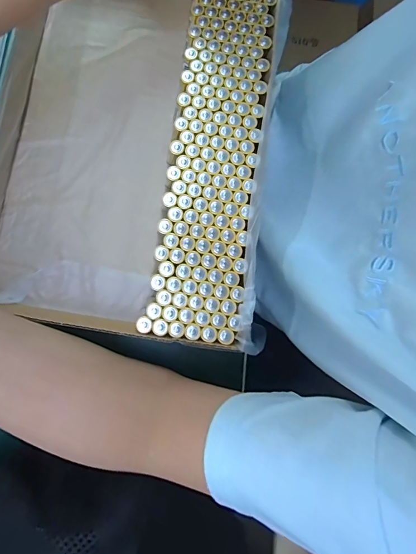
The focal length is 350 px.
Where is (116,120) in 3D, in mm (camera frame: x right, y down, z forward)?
(-99, -172, 341)

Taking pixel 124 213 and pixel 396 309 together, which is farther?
pixel 124 213

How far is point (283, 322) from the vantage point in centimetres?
37.9

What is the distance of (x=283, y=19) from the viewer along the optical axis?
310 mm

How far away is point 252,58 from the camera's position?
31.3cm

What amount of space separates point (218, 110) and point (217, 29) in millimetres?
85

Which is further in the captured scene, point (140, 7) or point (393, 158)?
point (140, 7)

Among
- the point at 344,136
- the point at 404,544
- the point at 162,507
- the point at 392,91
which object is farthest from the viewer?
the point at 162,507

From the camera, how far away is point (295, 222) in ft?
1.25

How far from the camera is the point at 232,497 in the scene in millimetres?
279

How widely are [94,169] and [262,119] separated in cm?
17.6

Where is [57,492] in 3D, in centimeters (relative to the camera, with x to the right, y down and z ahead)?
(-12.0, 15.6, 30.6)

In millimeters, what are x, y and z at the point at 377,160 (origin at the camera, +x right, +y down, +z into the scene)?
(130, -97, 285)

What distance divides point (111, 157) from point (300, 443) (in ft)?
0.92

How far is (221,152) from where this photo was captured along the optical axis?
0.32 meters

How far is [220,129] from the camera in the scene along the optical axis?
0.31m

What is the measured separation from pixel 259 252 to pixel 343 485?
8.83 inches

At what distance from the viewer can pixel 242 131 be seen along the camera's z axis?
1.041 feet

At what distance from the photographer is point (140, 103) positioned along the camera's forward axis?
345 mm

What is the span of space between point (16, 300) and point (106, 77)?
25.3 cm

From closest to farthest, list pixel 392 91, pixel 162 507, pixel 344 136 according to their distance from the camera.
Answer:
pixel 392 91 → pixel 344 136 → pixel 162 507

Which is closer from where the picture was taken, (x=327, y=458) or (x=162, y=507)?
(x=327, y=458)

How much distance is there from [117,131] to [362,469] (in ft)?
1.07
